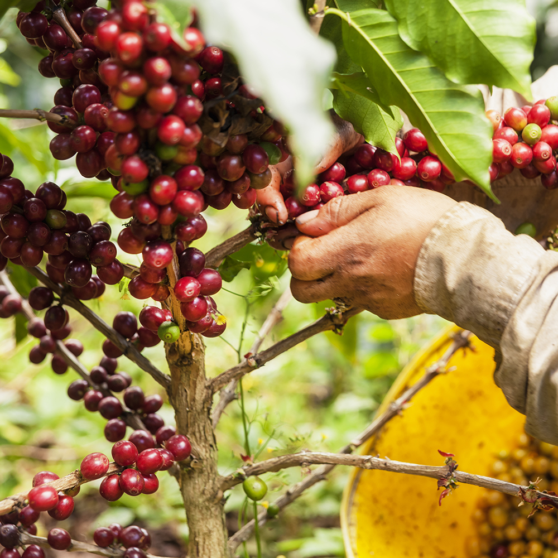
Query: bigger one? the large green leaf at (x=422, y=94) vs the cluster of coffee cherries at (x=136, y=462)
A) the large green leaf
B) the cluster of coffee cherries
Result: A)
